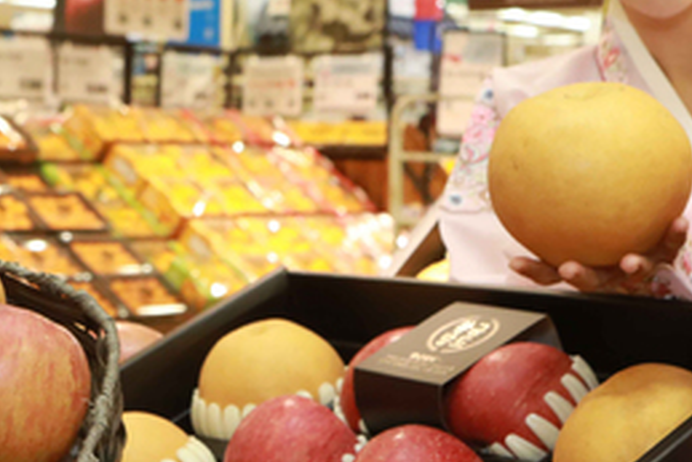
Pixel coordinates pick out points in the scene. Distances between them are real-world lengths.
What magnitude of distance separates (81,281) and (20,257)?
0.29m

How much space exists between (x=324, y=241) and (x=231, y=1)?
8.64m

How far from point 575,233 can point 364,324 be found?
0.51m

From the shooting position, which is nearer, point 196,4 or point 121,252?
point 121,252

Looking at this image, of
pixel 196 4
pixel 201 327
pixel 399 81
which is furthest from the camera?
pixel 196 4

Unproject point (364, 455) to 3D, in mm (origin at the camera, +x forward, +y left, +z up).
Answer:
(1496, -20, -250)

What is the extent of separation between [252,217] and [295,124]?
148 centimetres

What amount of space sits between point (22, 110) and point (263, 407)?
17.8 ft

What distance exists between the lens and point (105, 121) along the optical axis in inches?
266

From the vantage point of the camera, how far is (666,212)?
1.55 meters

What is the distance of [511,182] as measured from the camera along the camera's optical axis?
1.57 m

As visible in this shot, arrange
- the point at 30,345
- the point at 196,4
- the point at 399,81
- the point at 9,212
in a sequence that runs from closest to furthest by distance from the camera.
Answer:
the point at 30,345 < the point at 9,212 < the point at 399,81 < the point at 196,4

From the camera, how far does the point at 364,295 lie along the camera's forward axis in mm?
1954

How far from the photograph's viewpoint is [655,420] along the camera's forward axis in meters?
1.37

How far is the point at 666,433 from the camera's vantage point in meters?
1.35

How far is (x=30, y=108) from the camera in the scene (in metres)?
6.86

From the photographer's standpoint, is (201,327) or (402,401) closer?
(402,401)

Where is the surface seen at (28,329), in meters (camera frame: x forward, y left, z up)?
(1.18, 0.28, -0.09)

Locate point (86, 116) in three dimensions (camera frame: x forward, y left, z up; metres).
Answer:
(6.74, 1.32, 0.58)

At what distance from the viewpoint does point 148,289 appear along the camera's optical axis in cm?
598

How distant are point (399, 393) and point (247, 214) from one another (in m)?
5.07

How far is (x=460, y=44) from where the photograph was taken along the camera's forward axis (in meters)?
7.18
